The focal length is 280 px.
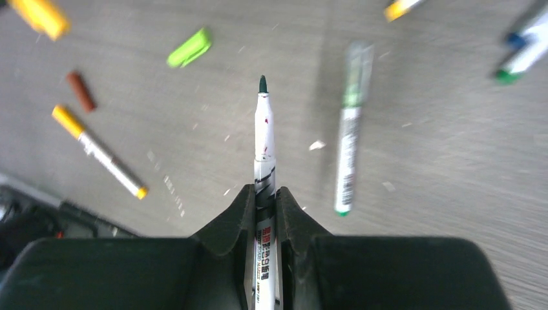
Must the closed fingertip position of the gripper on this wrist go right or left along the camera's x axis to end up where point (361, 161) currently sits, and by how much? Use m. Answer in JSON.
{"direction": "right", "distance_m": 0.074}

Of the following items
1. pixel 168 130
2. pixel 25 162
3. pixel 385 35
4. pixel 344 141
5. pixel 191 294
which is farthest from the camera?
pixel 25 162

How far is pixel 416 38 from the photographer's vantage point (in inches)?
6.90

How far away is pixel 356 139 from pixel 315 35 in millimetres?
82

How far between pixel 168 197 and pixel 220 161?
9.0 centimetres

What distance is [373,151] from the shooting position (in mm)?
212

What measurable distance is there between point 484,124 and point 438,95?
0.113ft

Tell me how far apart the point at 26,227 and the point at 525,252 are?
55.8 centimetres

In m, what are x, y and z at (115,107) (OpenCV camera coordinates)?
(-0.163, -0.054, 0.292)

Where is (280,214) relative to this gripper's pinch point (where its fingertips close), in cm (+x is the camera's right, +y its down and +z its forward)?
(0.7, 0.3, -4.5)

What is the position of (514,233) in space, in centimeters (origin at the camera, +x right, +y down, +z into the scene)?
(17.4, 5.3, 19.7)

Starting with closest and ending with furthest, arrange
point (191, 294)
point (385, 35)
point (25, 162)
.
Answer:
point (191, 294), point (385, 35), point (25, 162)

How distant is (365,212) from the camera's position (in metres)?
0.233

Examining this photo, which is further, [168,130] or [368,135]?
[168,130]

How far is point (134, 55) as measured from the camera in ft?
0.850

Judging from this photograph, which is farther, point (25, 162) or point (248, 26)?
point (25, 162)

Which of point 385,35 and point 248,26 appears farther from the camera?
point 248,26

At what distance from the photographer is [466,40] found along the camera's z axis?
167mm

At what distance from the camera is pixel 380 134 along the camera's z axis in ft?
0.674

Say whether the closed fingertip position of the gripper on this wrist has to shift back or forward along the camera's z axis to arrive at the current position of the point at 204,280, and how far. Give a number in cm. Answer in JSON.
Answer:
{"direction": "back", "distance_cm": 10.3}

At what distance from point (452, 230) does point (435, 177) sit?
0.046m

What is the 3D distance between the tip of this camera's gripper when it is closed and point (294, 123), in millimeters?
93

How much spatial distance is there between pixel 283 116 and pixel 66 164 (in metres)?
0.313

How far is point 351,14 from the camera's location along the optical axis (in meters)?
0.183

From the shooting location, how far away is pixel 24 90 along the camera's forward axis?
33.8 centimetres

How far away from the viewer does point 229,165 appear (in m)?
0.266

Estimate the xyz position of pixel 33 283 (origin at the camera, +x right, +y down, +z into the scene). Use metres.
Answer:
(-0.026, 0.014, 0.031)
